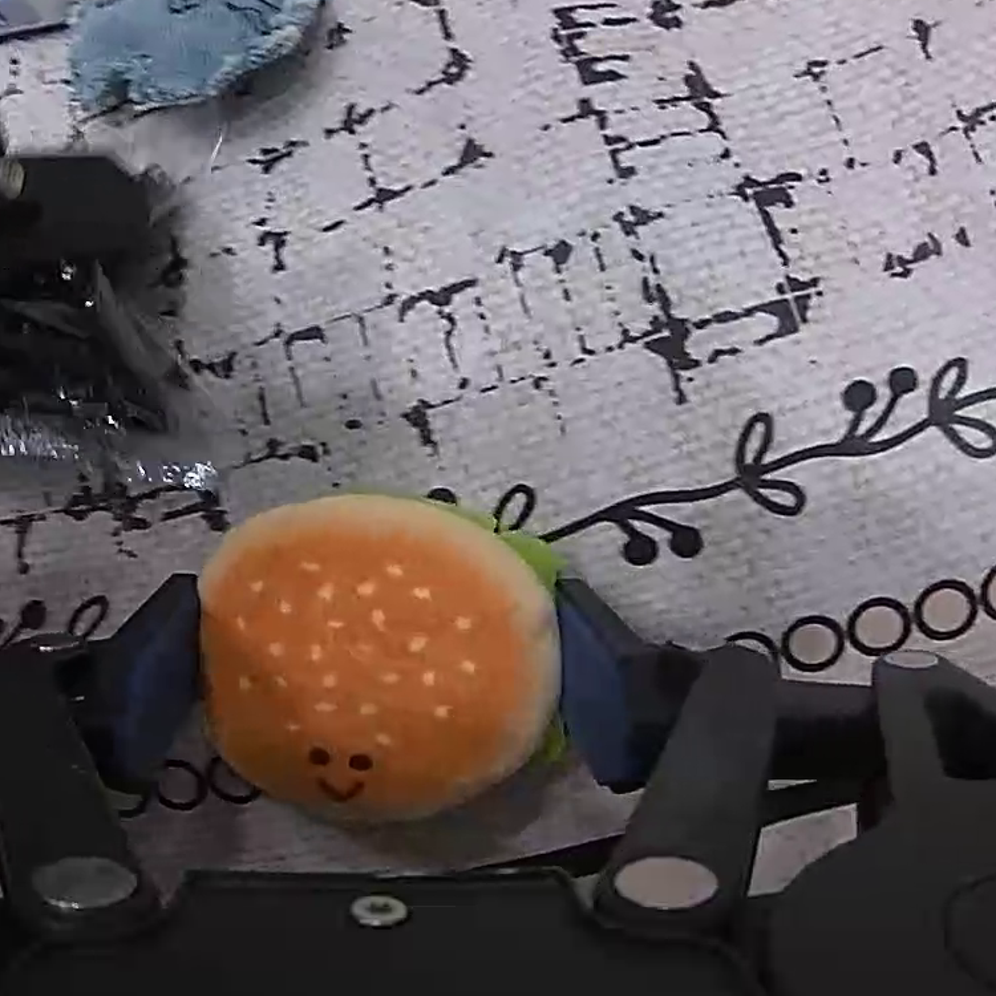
Q1. Picture a shutter sliding down over the image from the top. Which gets covered first: the fluffy blue-grey plush toy at (183,19) or the small plush hamburger at (383,673)?
A1. the fluffy blue-grey plush toy

Q2. Lowering the maximum range of a depth filter until one of the fluffy blue-grey plush toy at (183,19) or the small plush hamburger at (383,673) is dropped, which goes first?
A2. the fluffy blue-grey plush toy

Q3. If a fog effect that thickens with distance were added to this image, which of the small plush hamburger at (383,673) or the fluffy blue-grey plush toy at (183,19) would stay more clearly visible?
A3. the small plush hamburger

Q4. A scan reads the image's pixels row by row starting from the top. Which does it reach first, the small plush hamburger at (383,673) or the fluffy blue-grey plush toy at (183,19)?
A4. the fluffy blue-grey plush toy

